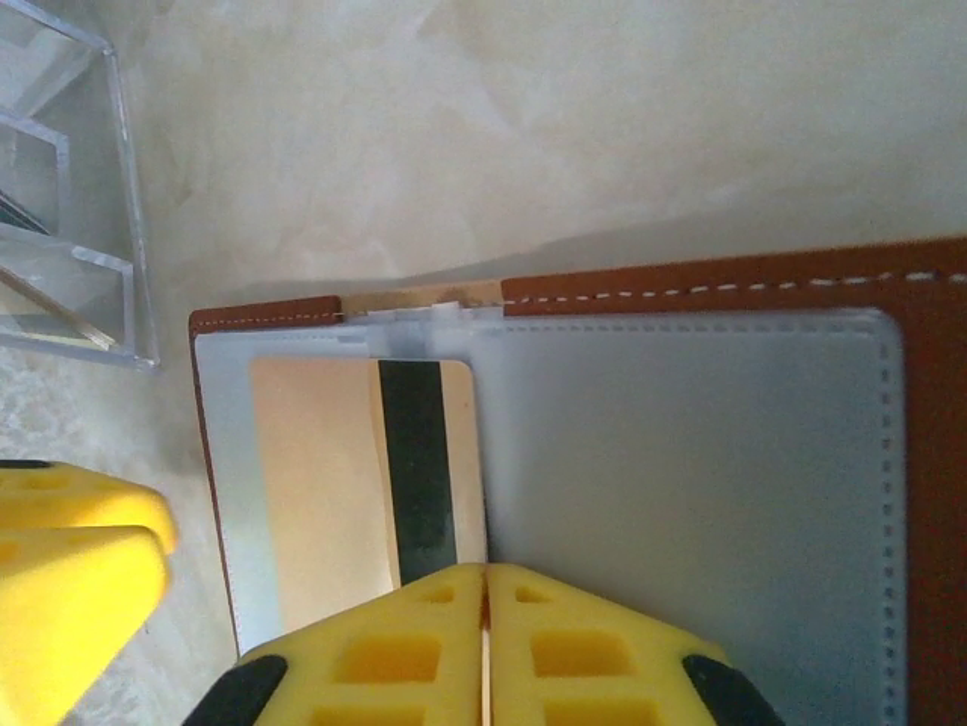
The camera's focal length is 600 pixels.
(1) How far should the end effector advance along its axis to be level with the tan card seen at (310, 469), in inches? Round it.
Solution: 1
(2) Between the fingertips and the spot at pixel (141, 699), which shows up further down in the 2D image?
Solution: the spot at pixel (141, 699)
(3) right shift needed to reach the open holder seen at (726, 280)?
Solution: yes
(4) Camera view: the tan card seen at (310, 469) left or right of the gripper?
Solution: left
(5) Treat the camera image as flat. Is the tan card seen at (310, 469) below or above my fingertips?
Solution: above
